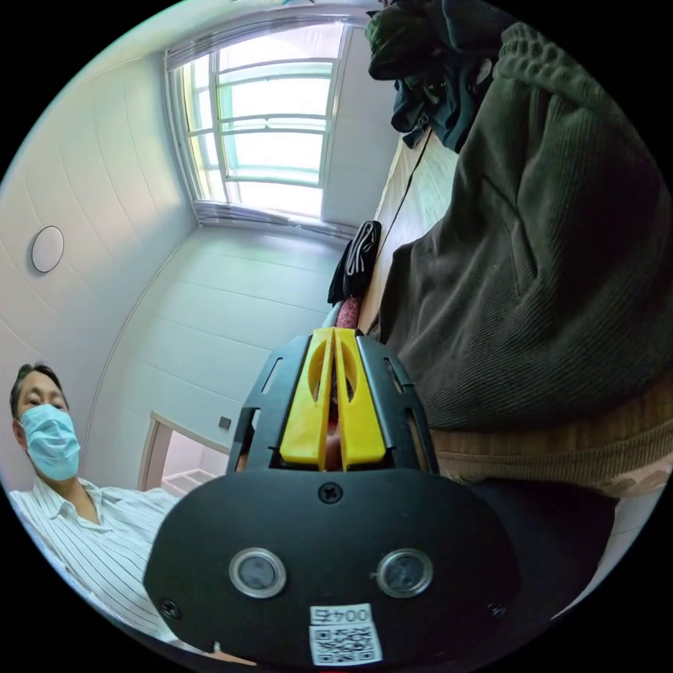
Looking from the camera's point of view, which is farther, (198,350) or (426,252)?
(198,350)

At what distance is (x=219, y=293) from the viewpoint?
2.106 meters

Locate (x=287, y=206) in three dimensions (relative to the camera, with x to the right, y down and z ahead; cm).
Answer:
(-67.5, -179.4, 244.7)

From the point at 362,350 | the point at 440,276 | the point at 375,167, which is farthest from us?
the point at 375,167

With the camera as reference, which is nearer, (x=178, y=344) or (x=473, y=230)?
(x=473, y=230)

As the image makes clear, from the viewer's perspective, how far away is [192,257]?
2319mm

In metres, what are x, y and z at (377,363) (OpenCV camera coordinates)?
(0.019, 0.012, 0.093)

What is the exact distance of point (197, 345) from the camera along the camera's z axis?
1.812m

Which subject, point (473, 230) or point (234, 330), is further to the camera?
point (234, 330)

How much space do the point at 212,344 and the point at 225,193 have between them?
2.120 meters

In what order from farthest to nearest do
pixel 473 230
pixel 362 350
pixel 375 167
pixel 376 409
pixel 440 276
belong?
pixel 375 167, pixel 440 276, pixel 473 230, pixel 362 350, pixel 376 409

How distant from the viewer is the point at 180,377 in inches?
64.98

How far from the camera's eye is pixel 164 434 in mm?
1597

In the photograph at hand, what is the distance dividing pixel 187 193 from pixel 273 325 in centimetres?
242.6

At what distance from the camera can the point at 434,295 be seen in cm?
23.7

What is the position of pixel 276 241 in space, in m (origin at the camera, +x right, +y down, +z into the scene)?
(-0.817, -1.308, 2.569)

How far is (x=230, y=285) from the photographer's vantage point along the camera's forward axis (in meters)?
2.173

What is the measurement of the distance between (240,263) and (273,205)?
0.973 metres

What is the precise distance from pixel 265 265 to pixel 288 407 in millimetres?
2605

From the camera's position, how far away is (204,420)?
1.526m

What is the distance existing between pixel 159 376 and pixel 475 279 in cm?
249.8

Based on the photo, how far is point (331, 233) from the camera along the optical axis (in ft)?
8.169

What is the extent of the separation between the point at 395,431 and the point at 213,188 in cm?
350.5
